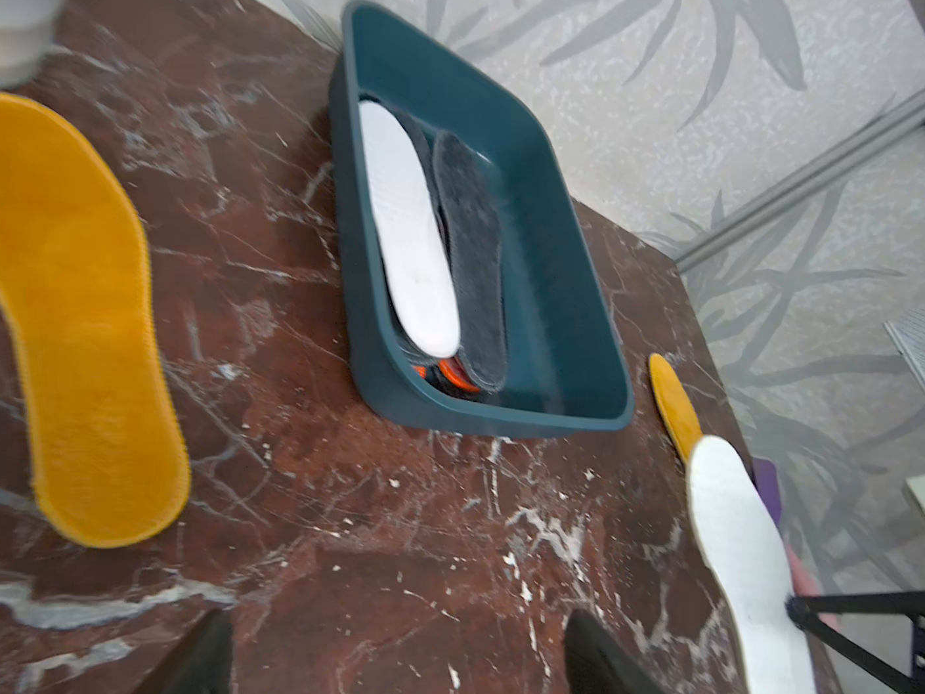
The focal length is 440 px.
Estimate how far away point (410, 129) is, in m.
0.396
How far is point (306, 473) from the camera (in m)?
0.262
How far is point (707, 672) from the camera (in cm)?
40.1
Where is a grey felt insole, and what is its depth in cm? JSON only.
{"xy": [473, 234], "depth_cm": 38.1}
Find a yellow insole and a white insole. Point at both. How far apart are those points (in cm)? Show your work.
Yellow insole: pixel (44, 220), depth ≈ 22.9 cm
White insole: pixel (416, 267), depth ≈ 31.1 cm
Gap in the image plane ≈ 19.5 cm
Depth gap = 31.1 - 22.9 = 8.2 cm
Total distance = sqrt(gap in the image plane^2 + depth gap^2) = sqrt(19.5^2 + 8.2^2) = 21.2 cm
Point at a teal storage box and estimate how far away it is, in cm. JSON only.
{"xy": [565, 393], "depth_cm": 40.7}
